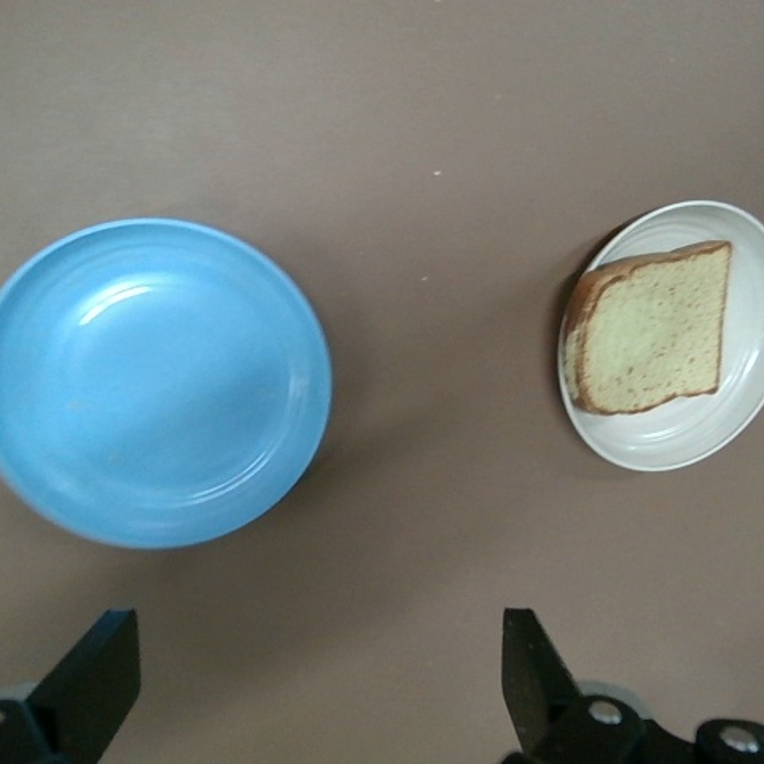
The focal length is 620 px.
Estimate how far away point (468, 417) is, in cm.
43.8
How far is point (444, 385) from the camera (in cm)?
42.7
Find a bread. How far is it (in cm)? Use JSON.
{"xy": [653, 327], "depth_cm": 42.4}
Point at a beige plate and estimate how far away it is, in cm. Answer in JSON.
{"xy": [763, 303], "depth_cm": 45.5}
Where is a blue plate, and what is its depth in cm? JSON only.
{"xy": [152, 382], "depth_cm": 37.2}
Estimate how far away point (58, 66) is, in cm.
32.4
